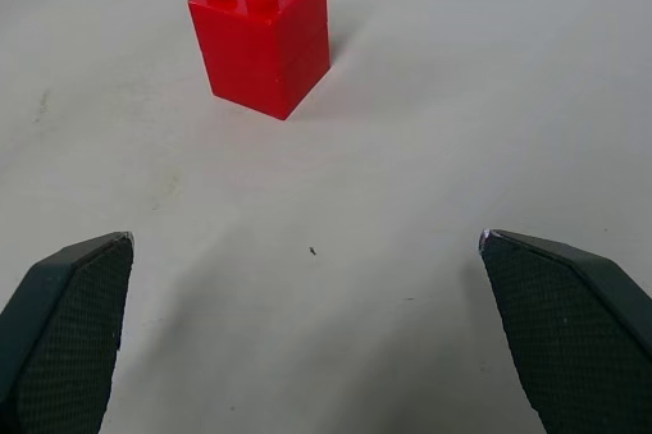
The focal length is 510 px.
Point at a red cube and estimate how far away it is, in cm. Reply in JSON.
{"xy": [261, 31], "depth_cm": 14.8}
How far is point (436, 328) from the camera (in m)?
0.12
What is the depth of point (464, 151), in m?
0.15
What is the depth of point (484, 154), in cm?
14.5
